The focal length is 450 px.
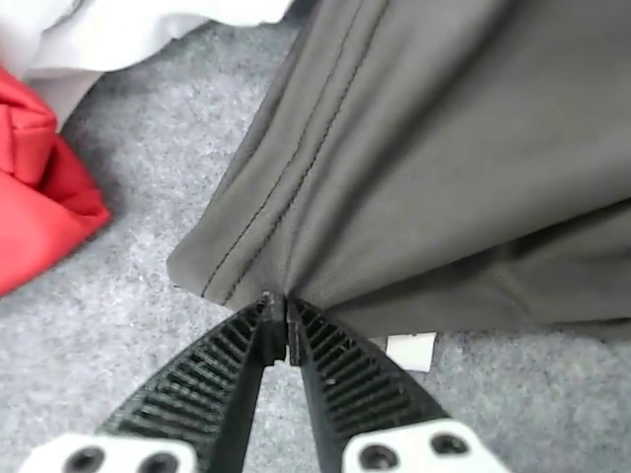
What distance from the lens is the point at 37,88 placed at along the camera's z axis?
6.27 inches

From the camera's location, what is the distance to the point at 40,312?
0.160 metres

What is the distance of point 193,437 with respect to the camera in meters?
0.078

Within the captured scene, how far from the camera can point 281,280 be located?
0.446ft

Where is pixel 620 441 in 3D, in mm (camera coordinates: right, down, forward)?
(101, 67, 142)

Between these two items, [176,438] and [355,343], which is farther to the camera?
[355,343]

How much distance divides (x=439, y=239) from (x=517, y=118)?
0.042 metres

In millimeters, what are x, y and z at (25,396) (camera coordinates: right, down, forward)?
(-101, 59, 161)

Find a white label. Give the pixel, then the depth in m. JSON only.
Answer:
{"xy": [409, 350], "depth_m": 0.145}

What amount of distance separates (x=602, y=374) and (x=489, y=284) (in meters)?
0.049

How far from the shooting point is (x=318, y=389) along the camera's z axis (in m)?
0.092

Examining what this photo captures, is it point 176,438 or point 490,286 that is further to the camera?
point 490,286

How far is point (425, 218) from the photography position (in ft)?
0.429

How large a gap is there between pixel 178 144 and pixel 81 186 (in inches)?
1.35

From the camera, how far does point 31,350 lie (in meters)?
0.161

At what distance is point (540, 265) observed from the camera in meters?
0.133

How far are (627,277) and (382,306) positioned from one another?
0.071 m

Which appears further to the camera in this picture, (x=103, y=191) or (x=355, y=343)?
(x=103, y=191)
